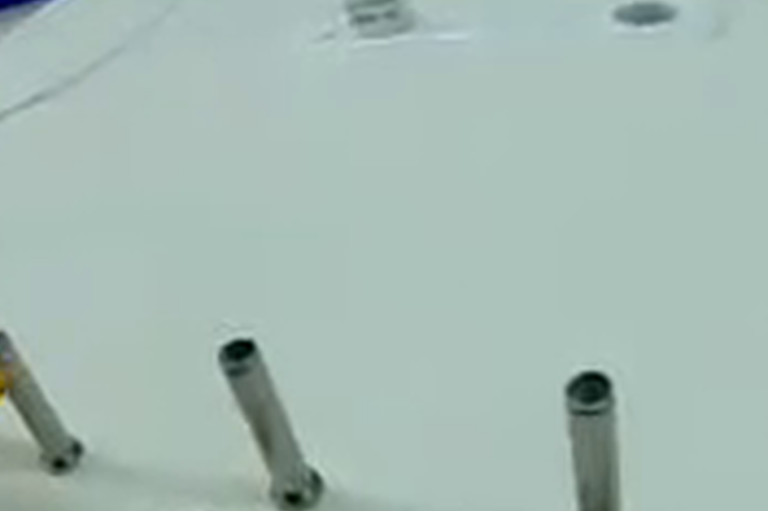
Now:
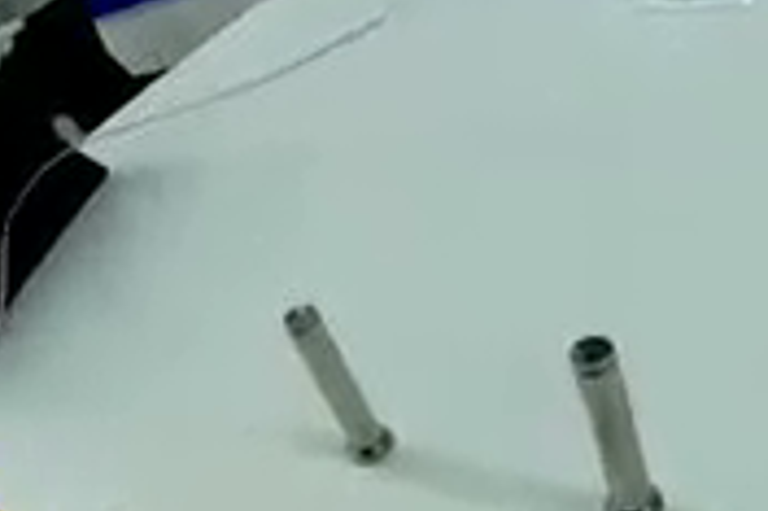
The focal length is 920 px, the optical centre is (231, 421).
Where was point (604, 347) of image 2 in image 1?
[249, 348]
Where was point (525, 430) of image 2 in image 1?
[203, 432]
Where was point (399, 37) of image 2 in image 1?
[105, 82]
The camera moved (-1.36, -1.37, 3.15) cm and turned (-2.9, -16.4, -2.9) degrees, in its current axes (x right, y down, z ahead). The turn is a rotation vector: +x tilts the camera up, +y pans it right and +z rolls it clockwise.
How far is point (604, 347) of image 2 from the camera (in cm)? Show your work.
Same point in image 1: (249, 348)
Lens distortion: too large to triangulate
Estimated depth ≈ 20.5 cm
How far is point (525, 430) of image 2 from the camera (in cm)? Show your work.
Same point in image 1: (203, 432)
Lens distortion: too large to triangulate
Estimated depth ≈ 28.1 cm
